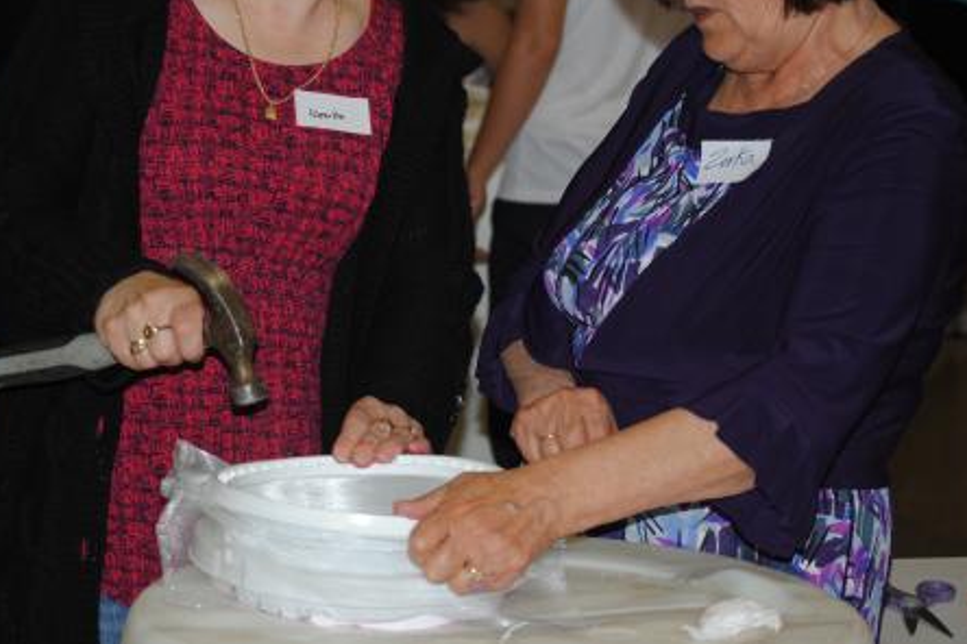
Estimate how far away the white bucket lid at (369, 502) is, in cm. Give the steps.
Opposite edges: (217, 477), (492, 471)
Real size ≈ 25.1 cm
Size in the image = √((492 − 217)² + (477 − 471)²) = 275 px
Focal length ≈ 3200 px
Distance = focal length × real size / size in the image = 3200 × 25.1 / 275 = 292.1 cm
